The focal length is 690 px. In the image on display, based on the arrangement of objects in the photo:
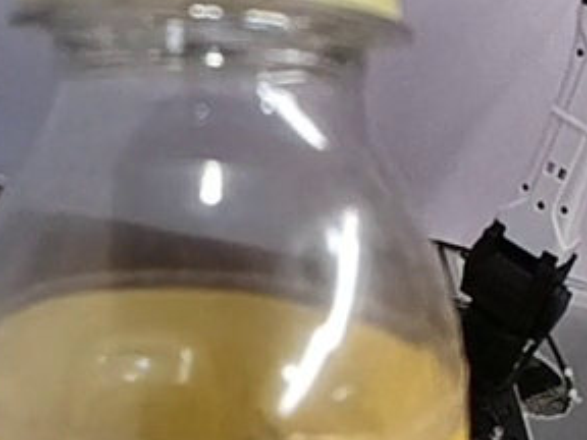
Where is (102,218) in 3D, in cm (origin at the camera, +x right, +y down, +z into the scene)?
(-1.5, 0.0, 5.2)

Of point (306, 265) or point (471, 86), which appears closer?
point (306, 265)

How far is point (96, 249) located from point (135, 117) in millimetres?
12

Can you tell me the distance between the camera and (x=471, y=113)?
28.47 inches

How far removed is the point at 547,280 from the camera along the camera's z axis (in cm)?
49.9

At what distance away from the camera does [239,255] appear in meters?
0.052

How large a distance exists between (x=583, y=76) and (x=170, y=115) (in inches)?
18.39

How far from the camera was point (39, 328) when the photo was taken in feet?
0.161

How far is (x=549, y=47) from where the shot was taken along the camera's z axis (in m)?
0.685

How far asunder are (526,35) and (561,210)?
267 mm

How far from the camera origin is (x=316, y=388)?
50 mm

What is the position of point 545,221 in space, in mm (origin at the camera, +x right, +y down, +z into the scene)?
(190, -2, 496)

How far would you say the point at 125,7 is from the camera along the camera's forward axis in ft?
0.179

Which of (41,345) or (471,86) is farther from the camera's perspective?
(471,86)

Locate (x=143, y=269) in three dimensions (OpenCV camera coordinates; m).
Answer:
(-0.011, 0.004, 0.050)

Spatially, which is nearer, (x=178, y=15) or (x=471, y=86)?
(x=178, y=15)

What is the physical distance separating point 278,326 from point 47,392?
18 millimetres

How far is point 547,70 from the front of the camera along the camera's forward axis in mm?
697

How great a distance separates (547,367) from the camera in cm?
62.6

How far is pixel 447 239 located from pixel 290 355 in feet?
2.525
